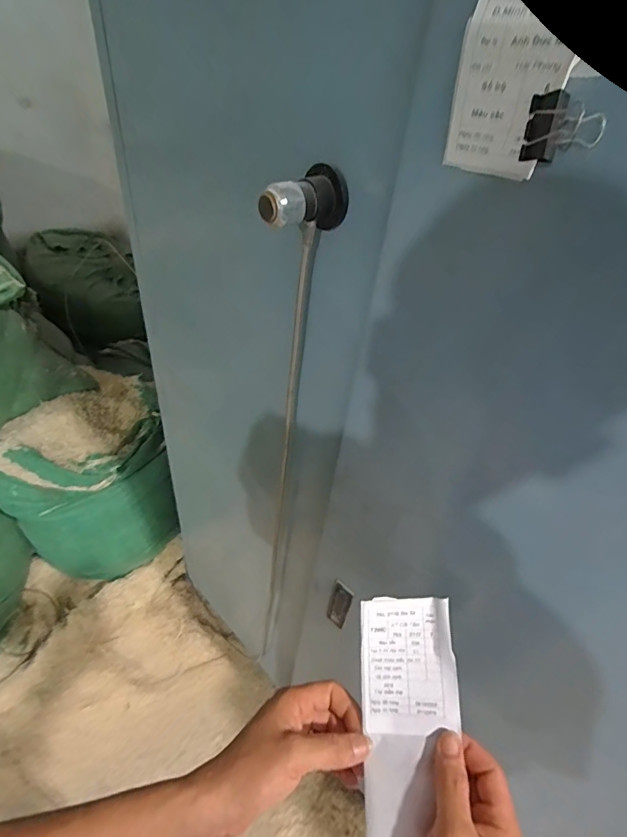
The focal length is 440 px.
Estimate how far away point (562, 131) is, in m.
0.237
